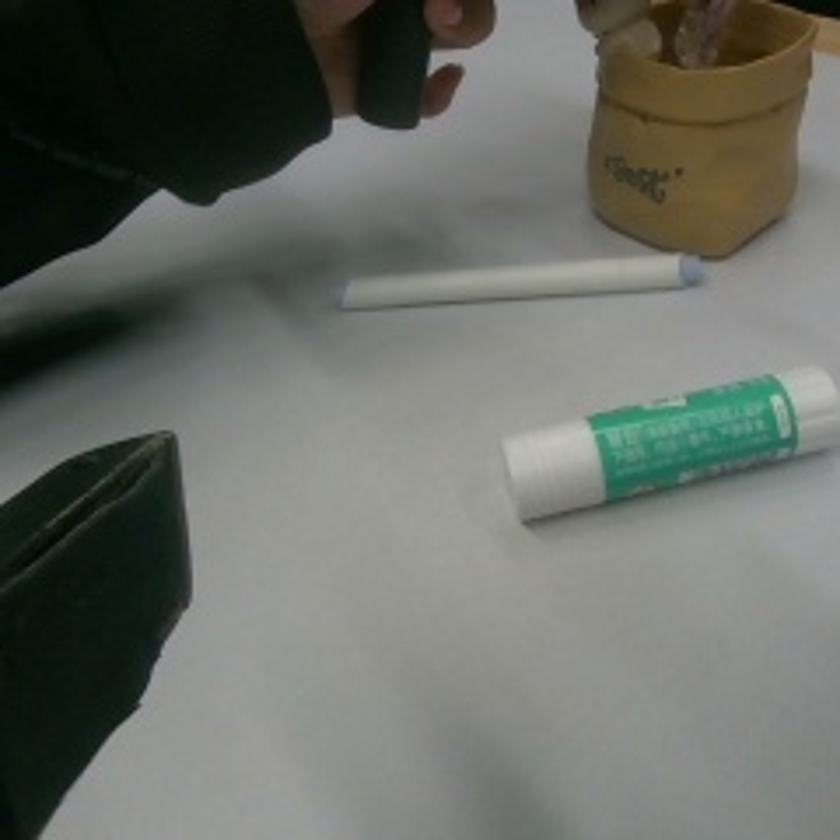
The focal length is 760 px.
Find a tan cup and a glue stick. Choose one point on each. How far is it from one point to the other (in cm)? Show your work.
Tan cup: at (698, 148), depth ~ 27.3 cm
Glue stick: at (677, 439), depth ~ 21.1 cm
Gap in the image plane ~ 10.5 cm
Depth gap = 27.3 - 21.1 = 6.2 cm
Total distance = sqrt(gap in the image plane**2 + depth gap**2) = sqrt(10.5**2 + 6.2**2) = 12.2 cm
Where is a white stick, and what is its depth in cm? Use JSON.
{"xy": [519, 278], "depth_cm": 29.8}
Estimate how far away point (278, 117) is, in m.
0.248
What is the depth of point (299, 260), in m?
0.352
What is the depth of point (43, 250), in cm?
27.2
